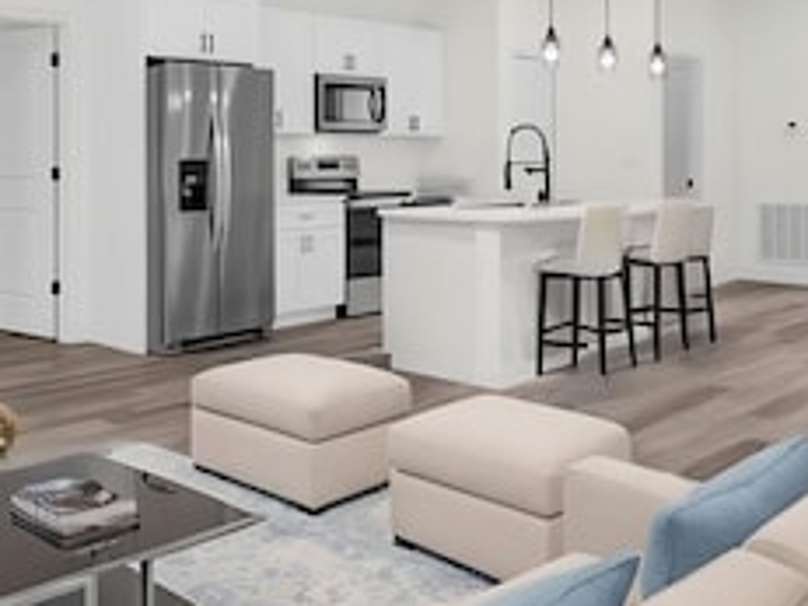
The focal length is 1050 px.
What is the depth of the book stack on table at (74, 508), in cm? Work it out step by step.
Endpoints: (17, 525), (132, 498)
Real size ≈ 29.3 cm
Apparent size = √((132 − 17)² + (525 − 498)²) = 118 px
Depth = focal length × real size ÷ apparent size = 1050 × 29.3 ÷ 118 = 260.7 cm
